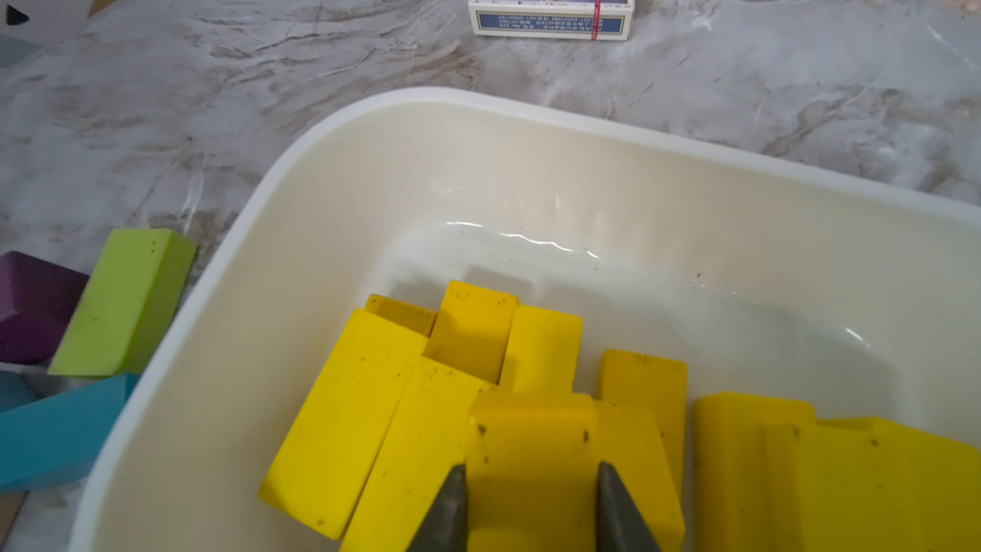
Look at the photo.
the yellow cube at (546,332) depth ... 0.131 meters
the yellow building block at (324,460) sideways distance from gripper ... 0.063 meters left
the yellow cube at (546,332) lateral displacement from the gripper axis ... 0.004 meters right
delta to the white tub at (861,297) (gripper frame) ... 0.115 meters right; 0.018 meters up; 0.056 meters forward
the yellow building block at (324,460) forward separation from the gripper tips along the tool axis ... 0.017 meters
